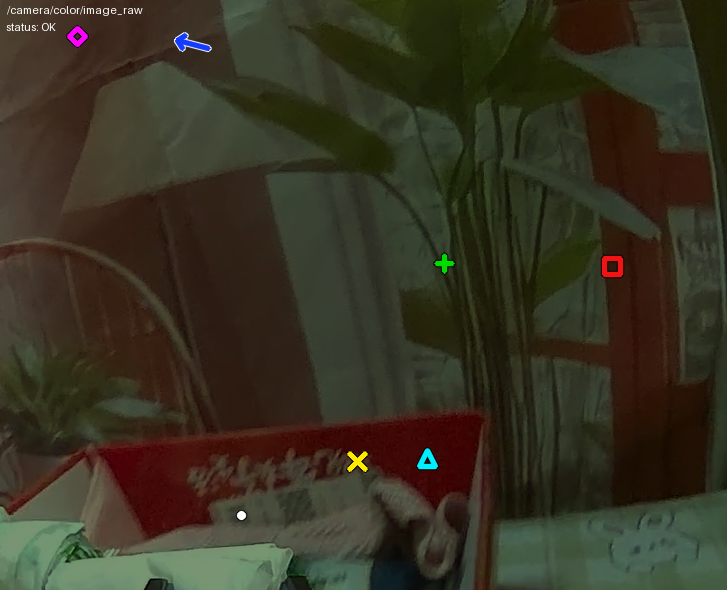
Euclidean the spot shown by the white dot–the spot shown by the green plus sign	0.277 meters.
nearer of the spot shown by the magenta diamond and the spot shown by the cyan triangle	The spot shown by the cyan triangle.
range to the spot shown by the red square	0.532 meters.
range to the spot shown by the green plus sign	0.573 meters.
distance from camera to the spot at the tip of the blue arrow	0.557 meters.
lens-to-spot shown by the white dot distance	0.432 meters.
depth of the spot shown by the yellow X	0.411 meters.
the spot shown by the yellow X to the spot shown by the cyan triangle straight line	0.045 meters.
